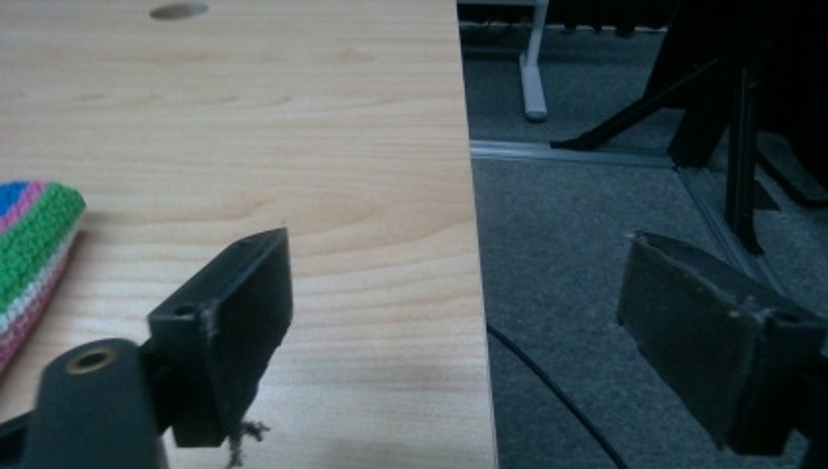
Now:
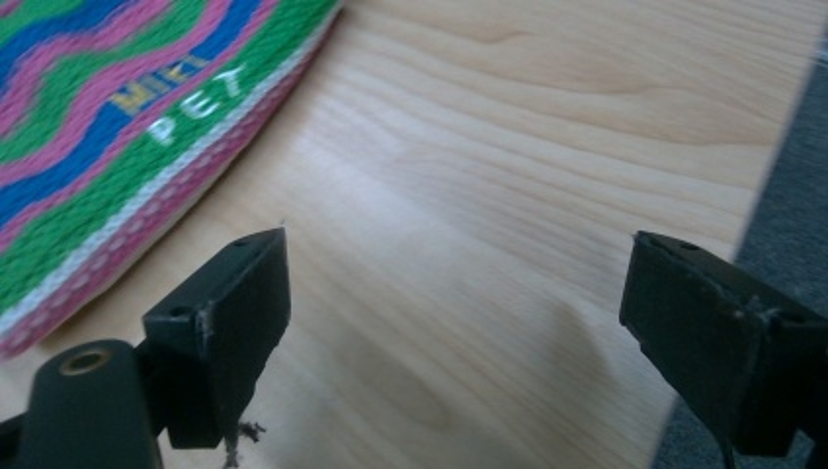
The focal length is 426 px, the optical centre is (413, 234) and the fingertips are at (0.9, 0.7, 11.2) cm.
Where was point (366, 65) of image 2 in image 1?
[121, 274]
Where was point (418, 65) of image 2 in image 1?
[177, 256]
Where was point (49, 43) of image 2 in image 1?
out of view
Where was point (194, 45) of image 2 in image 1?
out of view
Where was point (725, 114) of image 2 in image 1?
[435, 209]
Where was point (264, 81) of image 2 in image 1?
out of view
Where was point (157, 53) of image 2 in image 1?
out of view
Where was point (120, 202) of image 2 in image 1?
out of view
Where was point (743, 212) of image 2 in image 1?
[475, 269]
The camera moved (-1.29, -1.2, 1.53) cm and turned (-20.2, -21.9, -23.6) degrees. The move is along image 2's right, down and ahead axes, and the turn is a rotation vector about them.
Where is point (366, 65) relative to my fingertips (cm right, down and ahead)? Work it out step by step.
Same point in image 1: (121, 274)
Lens distortion: small, but there's too little parallax to triangulate reliably
Depth by eye ~ 16.2 cm
Right of the camera = (x - centre x) * depth / focal length = (366 - 413) * 16.2 / 426 = -1.8 cm
Down from the camera = (y - centre y) * depth / focal length = (65 - 234) * 16.2 / 426 = -6.4 cm
Offset = (right, down, depth) - fingertips = (-1.8, -6.4, 16.2) - (0.9, 0.7, 11.2) = (-2.7, -7.1, 5.0) cm
Between the fingers? no
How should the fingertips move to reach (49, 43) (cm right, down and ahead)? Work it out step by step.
Same point in image 1: out of view, so can't triangulate
Depth by eye ~ 15.0 cm
Right of the camera = (x - centre x) * depth / focal length = (49 - 413) * 15.0 / 426 = -12.8 cm
Down from the camera = (y - centre y) * depth / focal length = (43 - 234) * 15.0 / 426 = -6.7 cm
Offset = (right, down, depth) - fingertips = (-12.8, -6.7, 15.0) - (0.9, 0.7, 11.2) = (-13.7, -7.4, 3.8) cm
Between the fingers? no
